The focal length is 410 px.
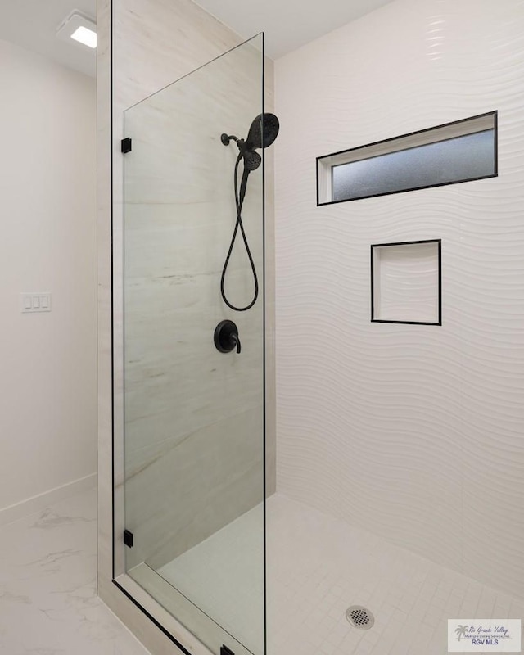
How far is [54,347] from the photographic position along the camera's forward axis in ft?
7.80

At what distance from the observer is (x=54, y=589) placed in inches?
65.4

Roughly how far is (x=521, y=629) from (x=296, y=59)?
281 centimetres

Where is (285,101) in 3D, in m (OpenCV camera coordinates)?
(0.13, -1.29, 2.32)

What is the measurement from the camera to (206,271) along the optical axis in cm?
134

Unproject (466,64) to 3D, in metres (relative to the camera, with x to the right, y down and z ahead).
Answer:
(0.86, -1.10, 1.70)

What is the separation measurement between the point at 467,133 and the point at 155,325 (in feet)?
5.17

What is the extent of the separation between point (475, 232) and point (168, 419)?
1461mm

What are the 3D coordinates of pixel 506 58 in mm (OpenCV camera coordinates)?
(967, -1064, 1604)

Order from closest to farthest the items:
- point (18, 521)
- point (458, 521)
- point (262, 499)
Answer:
1. point (262, 499)
2. point (458, 521)
3. point (18, 521)

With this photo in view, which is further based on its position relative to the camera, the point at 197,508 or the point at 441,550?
the point at 441,550

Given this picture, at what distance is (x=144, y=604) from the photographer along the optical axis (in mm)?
1455

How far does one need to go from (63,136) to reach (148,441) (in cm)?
188

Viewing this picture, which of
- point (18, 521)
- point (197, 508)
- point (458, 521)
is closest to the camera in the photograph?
point (197, 508)

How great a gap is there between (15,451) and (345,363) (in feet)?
6.07

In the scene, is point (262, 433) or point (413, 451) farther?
point (413, 451)

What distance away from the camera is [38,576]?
5.70 feet

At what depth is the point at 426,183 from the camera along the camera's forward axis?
1.91m

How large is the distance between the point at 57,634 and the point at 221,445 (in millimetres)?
928

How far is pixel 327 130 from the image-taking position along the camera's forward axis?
215cm

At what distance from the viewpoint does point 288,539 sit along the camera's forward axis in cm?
200

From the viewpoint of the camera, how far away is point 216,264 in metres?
1.30
